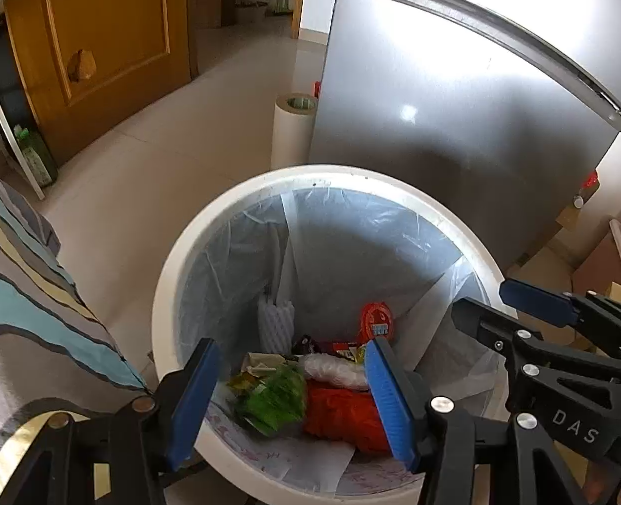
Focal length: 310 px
How much distance separates the camera from point <156, 31>?
89.9 centimetres
Point <199, 46> to point <380, 229>, how far?
208.4 centimetres
please estimate depth for point <386, 477>
15.0 centimetres
Which object has the greater depth, point <199, 46> or point <110, 266>?
point <199, 46>
Distance of point <239, 449> from the lens?
14.0 centimetres
How much distance separates the camera from point <174, 121>?
104.8 centimetres
